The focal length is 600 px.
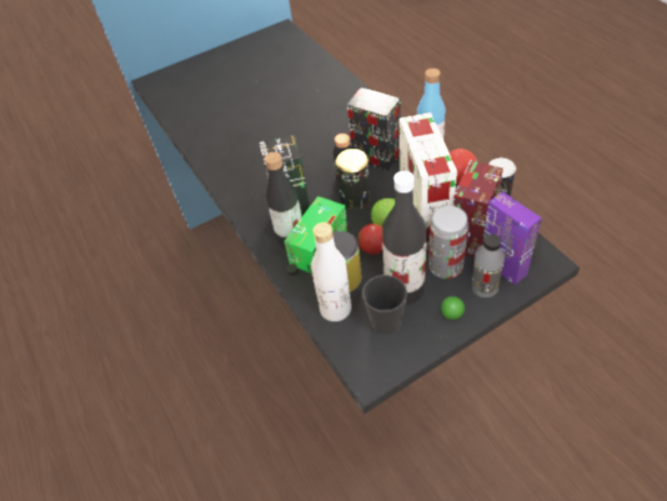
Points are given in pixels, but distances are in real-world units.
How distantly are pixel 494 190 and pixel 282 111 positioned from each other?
2.232ft

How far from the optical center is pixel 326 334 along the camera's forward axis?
112.7 cm

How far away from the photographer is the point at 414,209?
988 mm

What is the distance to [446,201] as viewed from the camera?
112.9cm

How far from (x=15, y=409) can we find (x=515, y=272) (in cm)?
151.3

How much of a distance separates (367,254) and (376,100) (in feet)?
1.11

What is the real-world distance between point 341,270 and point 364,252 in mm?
208

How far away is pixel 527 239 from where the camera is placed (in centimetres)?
105.3

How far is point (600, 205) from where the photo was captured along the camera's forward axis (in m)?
2.09

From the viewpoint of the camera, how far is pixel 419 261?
3.478 ft

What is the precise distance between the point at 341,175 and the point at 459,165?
0.26m

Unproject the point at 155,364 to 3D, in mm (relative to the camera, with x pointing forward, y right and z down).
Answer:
(1860, -543, 348)

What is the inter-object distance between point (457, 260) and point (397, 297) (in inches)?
5.48

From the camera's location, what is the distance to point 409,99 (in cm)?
256.0

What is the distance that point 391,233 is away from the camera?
1.01 metres

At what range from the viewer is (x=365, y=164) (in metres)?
1.23

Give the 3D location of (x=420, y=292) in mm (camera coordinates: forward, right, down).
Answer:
(1142, 166, 81)

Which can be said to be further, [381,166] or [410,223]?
[381,166]

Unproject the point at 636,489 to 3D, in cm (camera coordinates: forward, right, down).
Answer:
(149.4, 76.4, 60.1)
